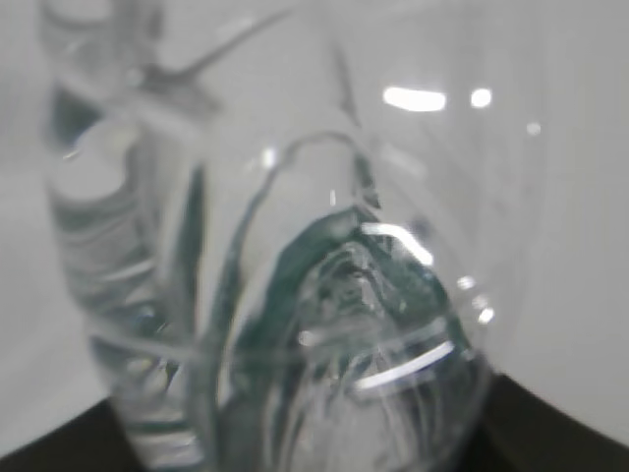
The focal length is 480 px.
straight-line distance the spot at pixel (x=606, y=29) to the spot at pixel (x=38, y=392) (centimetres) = 41
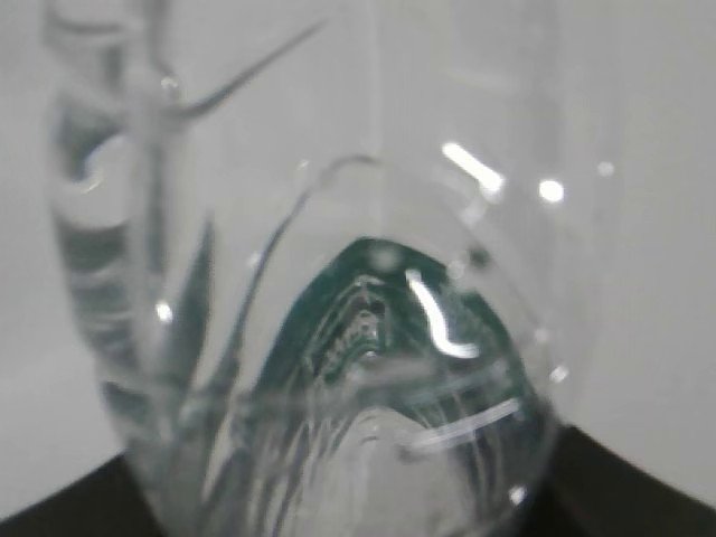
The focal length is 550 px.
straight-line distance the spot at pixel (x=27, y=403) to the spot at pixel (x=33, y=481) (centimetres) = 3
